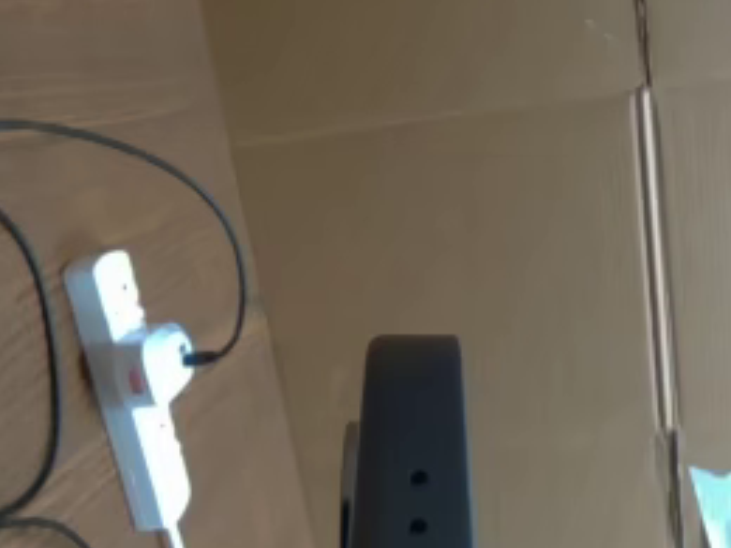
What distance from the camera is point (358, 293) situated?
1027 millimetres

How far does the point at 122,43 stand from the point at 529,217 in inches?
17.37

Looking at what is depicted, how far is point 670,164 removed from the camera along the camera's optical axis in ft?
3.075

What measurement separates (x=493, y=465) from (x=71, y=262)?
58.7cm

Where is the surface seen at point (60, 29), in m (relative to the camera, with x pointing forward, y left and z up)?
(0.680, 0.216, 0.173)

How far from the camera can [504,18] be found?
0.932 meters

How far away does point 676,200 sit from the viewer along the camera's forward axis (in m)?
0.946

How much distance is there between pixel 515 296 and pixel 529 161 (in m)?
0.147

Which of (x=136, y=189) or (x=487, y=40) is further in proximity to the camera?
(x=487, y=40)

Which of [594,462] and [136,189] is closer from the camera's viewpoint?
[136,189]

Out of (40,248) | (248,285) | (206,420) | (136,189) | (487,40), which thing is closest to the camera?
(40,248)

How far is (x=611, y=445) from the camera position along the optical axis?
3.363 feet

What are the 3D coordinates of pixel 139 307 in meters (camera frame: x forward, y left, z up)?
(0.740, 0.179, -0.028)

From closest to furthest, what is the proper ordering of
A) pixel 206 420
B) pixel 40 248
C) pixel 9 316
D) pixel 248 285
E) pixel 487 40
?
pixel 9 316 < pixel 40 248 < pixel 206 420 < pixel 487 40 < pixel 248 285

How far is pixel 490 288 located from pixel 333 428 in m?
0.253

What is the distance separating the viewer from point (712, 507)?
102.6cm

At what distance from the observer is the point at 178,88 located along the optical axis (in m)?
0.891

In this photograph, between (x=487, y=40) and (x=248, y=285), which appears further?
(x=248, y=285)

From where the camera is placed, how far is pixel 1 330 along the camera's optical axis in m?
0.554

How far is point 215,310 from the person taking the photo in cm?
90.0

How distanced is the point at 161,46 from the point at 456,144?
12.18 inches

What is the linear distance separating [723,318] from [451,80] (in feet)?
1.274

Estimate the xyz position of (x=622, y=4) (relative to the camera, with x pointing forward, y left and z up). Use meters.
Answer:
(0.910, -0.255, 0.265)
